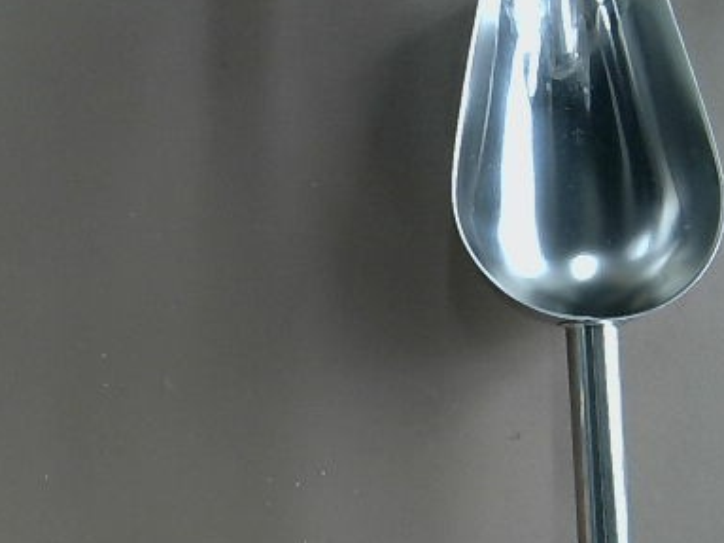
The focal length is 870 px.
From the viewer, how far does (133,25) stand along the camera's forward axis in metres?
0.365

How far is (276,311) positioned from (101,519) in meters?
0.110

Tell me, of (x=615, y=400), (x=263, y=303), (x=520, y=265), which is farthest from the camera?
(x=263, y=303)

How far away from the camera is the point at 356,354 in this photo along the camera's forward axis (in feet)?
1.156

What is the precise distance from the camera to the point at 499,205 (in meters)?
0.331

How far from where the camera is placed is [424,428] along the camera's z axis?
0.349 meters

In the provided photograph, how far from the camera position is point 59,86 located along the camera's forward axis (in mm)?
363

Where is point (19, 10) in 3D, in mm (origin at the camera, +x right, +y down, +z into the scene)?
(-141, -107, 366)

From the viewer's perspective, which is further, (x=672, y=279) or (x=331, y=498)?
(x=331, y=498)

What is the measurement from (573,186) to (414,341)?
8.6 centimetres

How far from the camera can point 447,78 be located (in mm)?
361

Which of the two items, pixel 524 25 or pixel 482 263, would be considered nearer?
pixel 482 263

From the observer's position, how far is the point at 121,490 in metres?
0.349

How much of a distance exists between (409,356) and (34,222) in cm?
16.3

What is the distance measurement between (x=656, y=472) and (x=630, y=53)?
163mm

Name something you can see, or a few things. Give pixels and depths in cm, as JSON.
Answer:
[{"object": "metal scoop", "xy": [592, 154], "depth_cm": 33.4}]

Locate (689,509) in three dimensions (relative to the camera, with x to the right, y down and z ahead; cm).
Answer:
(13.0, 9.5, 34.4)

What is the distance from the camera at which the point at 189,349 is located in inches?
13.92
